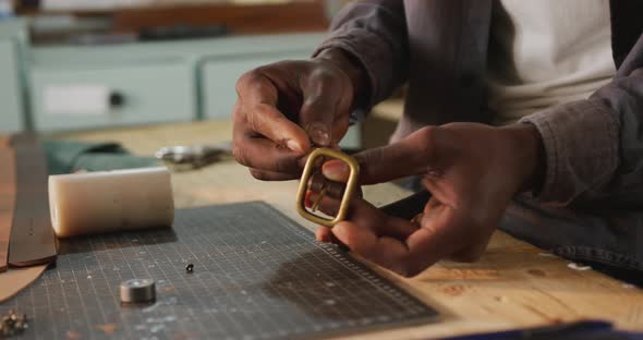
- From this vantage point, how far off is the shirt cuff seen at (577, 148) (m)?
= 1.035
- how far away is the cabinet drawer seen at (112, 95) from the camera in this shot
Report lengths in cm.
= 268.1
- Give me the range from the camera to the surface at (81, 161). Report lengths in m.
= 1.514
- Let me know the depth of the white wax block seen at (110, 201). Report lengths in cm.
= 120.4
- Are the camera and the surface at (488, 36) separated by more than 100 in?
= No.
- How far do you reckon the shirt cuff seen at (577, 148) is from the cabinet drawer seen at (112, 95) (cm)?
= 176.5
